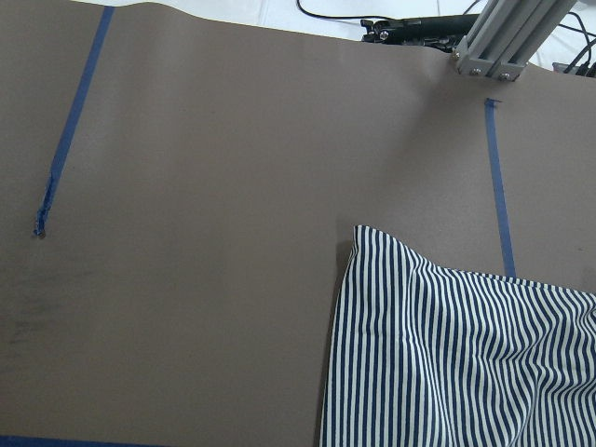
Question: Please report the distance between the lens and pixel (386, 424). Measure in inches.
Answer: Pixel (386, 424) is at a depth of 12.4 inches.

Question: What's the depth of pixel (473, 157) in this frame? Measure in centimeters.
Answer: Pixel (473, 157) is at a depth of 42.4 centimeters.

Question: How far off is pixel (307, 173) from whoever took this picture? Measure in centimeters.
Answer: The estimated depth of pixel (307, 173) from the camera is 39.5 centimeters.

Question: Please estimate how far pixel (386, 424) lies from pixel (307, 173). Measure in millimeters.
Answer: The distance from pixel (386, 424) to pixel (307, 173) is 215 millimeters.

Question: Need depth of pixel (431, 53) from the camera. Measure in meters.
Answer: Pixel (431, 53) appears at a camera distance of 0.469 meters.

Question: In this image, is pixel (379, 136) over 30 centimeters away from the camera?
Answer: Yes.

